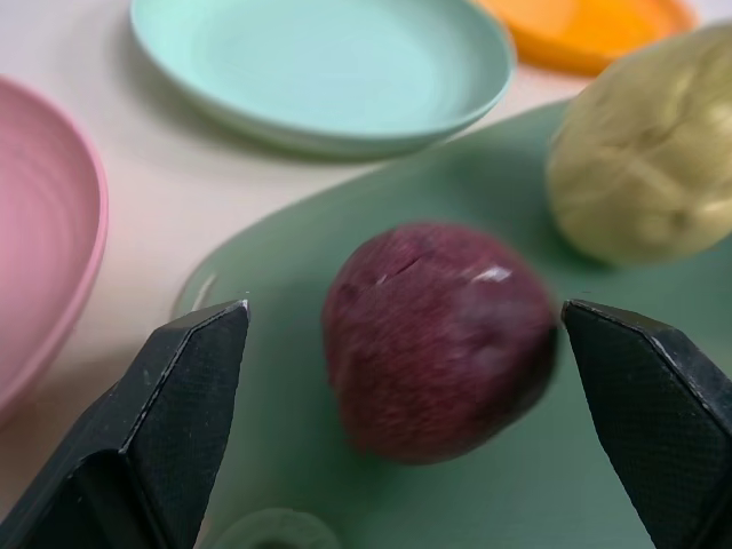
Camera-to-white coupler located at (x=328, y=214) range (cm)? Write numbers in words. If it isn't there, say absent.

absent

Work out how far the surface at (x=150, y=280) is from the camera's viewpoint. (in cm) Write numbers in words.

fifteen centimetres

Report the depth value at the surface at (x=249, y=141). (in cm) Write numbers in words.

twenty centimetres

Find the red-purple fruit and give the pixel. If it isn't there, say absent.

(x=440, y=336)

